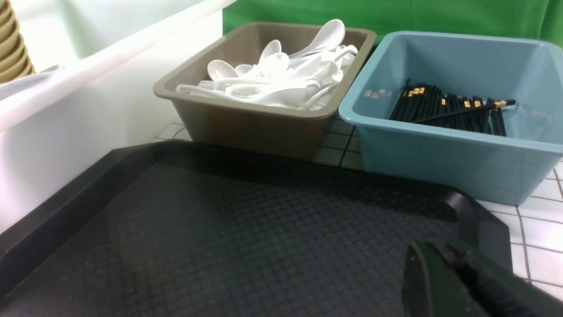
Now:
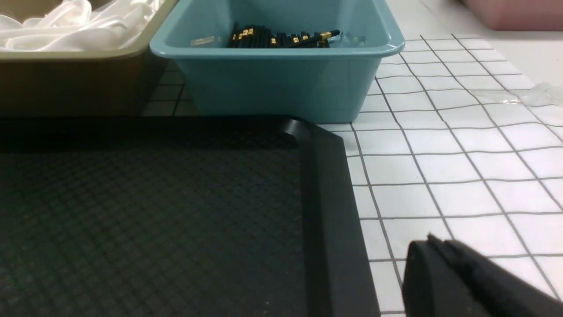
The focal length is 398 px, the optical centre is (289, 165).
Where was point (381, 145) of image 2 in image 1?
[550, 239]
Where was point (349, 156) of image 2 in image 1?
[512, 243]
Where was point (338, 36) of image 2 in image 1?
[513, 106]
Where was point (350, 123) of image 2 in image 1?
[516, 206]
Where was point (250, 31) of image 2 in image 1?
[422, 90]
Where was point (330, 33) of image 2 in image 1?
[505, 102]
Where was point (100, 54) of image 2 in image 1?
[299, 113]
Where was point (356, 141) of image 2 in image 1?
[521, 228]
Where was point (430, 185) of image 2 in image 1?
out of view
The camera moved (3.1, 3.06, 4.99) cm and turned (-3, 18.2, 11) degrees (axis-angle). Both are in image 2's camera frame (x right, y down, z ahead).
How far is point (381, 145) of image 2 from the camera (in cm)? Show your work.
In image 1: (550, 239)
Lens distortion: small
With the camera's turn undone = (550, 239) rotated by (3, -18.2, -11) degrees = (402, 176)
Parallax in y = 176 - 145 = 31 px
Pixels from centre = 176 - 165 = 11 px
Depth = (focal length * move down - pixels from centre * move ahead) / parallax = (398 * 3.06 - 11 * 4.99) / 31 = (1217.88 - 54.89) / 31 = 1162.99 / 31 = 37.5 cm
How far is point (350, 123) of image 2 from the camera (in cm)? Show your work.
In image 1: (516, 206)
Lens distortion: small
With the camera's turn undone = (516, 206) rotated by (3, -18.2, -11) degrees = (372, 154)
Parallax in y = 154 - 123 = 31 px
Pixels from centre = 154 - 165 = -11 px
Depth = (focal length * move down - pixels from centre * move ahead) / parallax = (398 * 3.06 - (-11) * 4.99) / 31 = (1217.88 - (-54.89)) / 31 = 1272.77 / 31 = 41.1 cm
